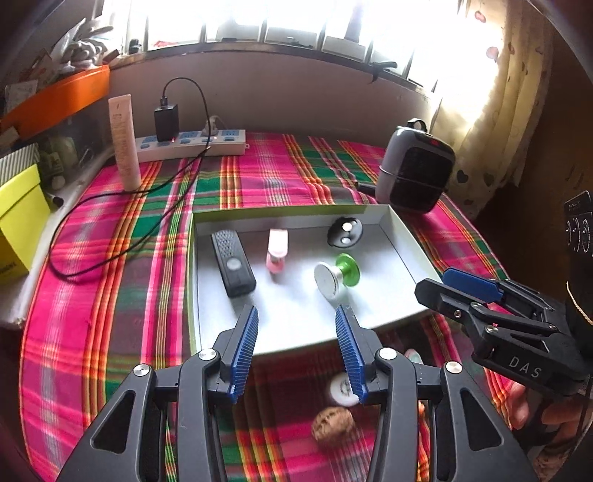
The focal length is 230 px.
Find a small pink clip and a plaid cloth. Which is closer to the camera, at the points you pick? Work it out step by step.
Small pink clip: pixel (278, 236), depth ≈ 22.2 cm
Plaid cloth: pixel (112, 320), depth ≈ 15.3 cm
Compare the depths: 15.3 < 22.2
Answer: plaid cloth
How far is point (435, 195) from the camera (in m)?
0.306
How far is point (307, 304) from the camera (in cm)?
20.5
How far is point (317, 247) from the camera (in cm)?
25.3
